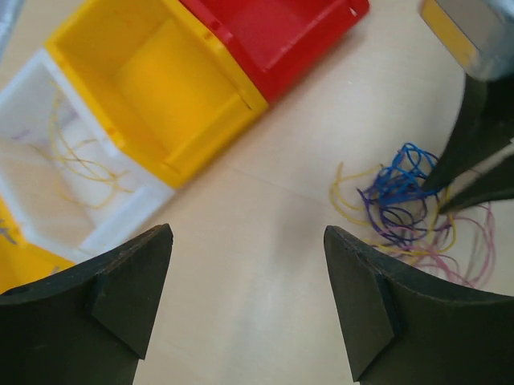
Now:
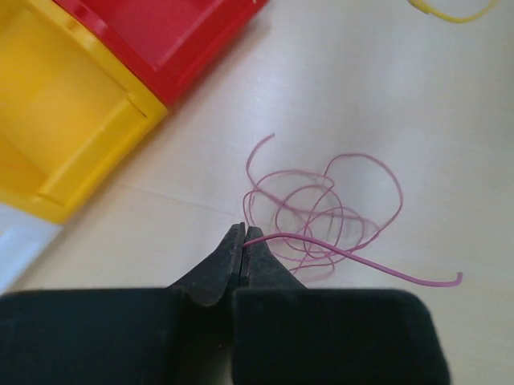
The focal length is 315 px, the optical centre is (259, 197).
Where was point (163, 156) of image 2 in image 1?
[259, 144]
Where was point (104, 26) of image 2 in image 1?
[231, 36]
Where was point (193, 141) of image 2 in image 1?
[285, 134]
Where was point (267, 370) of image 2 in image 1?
on the gripper
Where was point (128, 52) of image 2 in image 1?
[245, 57]
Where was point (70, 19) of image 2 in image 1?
[206, 31]
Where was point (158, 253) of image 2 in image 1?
[245, 223]
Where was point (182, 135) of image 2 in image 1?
[277, 128]
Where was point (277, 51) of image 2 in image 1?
[370, 59]
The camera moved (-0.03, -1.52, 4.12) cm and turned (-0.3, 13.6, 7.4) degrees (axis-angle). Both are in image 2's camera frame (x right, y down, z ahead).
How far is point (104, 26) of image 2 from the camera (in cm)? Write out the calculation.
In image 1: (231, 36)
Lens distortion: small
Corrected for the turn = (231, 36) rotated by (0.3, -13.6, -7.4) degrees = (130, 34)
Disparity in x = 130 - 104 = 26 px
Pixels from centre = 130 - 259 = -129 px
Depth = (focal length · move right - pixels from centre · move ahead) / disparity = (315 · (-0.03) - (-129) · 4.12) / 26 = (-9.45 - (-531.48)) / 26 = 522.03 / 26 = 20.1 cm
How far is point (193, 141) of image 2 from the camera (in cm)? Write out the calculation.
In image 1: (285, 134)
Lens distortion: small
Corrected for the turn = (285, 134) rotated by (0.3, -13.6, -7.4) degrees = (201, 134)
Disparity in x = 201 - 193 = 8 px, too small to triangulate
Depth by eye ≈ 26.7 cm
